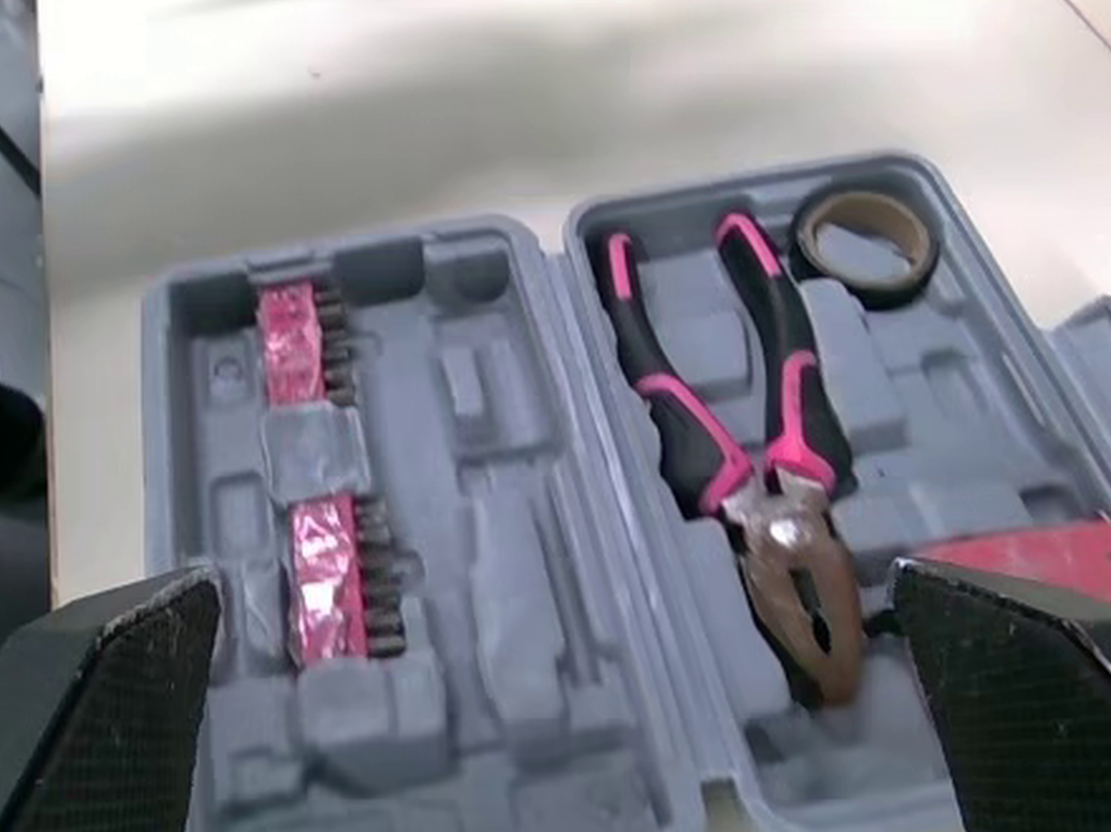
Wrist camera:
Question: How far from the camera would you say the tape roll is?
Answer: ~30.4cm

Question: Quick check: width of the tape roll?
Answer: ~4.4cm

